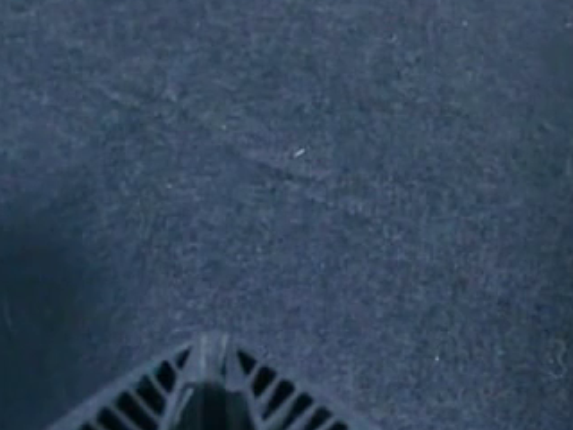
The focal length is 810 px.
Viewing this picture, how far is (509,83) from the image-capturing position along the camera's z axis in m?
0.233

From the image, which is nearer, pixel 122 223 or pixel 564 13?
pixel 122 223

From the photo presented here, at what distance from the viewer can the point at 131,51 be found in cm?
20.2

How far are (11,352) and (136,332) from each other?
0.025 meters

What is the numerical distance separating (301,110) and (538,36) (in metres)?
0.083

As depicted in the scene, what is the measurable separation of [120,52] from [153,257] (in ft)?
0.177

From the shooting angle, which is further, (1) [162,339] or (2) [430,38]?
(2) [430,38]

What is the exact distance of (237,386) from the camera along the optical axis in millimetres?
112

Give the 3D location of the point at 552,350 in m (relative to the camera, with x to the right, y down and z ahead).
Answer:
(0.065, 0.033, 0.200)

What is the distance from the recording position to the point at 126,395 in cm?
11.0

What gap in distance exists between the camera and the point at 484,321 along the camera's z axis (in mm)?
198

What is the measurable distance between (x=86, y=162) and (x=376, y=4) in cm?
9.7

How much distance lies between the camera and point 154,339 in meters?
0.174

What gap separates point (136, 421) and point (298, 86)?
0.123 m

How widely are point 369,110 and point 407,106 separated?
0.038 feet

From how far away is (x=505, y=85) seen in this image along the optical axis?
0.232 metres

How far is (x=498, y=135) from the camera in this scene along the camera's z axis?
22.4 centimetres

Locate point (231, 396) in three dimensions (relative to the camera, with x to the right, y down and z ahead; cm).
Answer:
(-0.8, 2.5, 11.2)

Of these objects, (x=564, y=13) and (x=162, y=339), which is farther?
(x=564, y=13)

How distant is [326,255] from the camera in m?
0.194

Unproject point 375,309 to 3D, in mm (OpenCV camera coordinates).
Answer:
(21, 22, 191)
